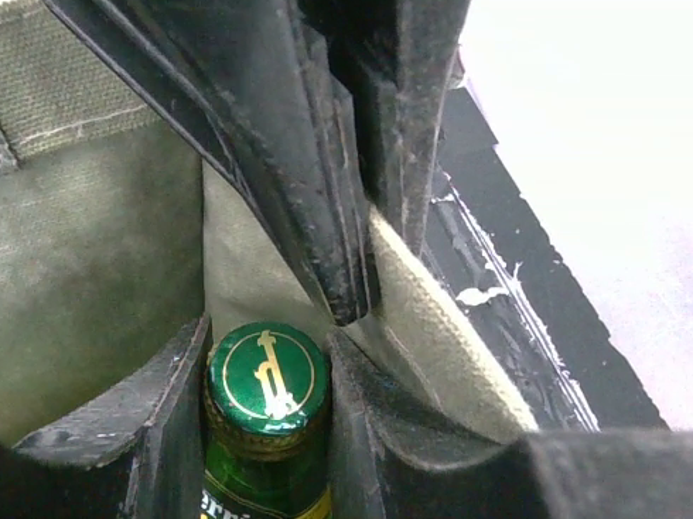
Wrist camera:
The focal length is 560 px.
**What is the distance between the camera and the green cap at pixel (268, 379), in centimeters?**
I'd say 11.6 centimeters.

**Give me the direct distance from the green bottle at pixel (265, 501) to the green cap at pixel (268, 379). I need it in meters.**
~0.035 meters

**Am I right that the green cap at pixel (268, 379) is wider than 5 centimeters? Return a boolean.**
false

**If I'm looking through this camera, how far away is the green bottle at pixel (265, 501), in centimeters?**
Roughly 13.1 centimeters from the viewpoint.

